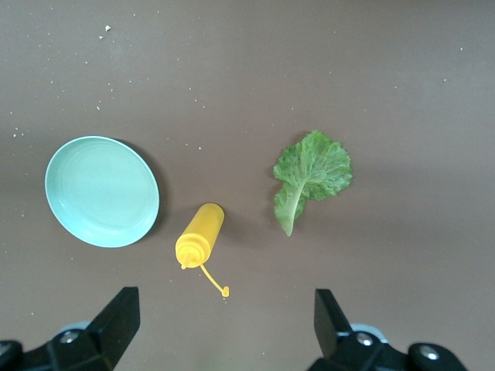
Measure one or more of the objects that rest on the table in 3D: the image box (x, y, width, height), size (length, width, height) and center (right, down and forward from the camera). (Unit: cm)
1. yellow squeeze bottle: [176, 203, 53, 94]; [9.2, 4.3, 15.4]; [-4.7, 7.8, 45.6] cm
2. green lettuce leaf: [274, 131, 78, 105]; [15.1, 10.4, 3.3]; [9.2, -1.1, 48.4] cm
3. light blue plate: [45, 136, 114, 111]; [19.4, 18.6, 2.2]; [-25.0, 1.4, 52.0] cm

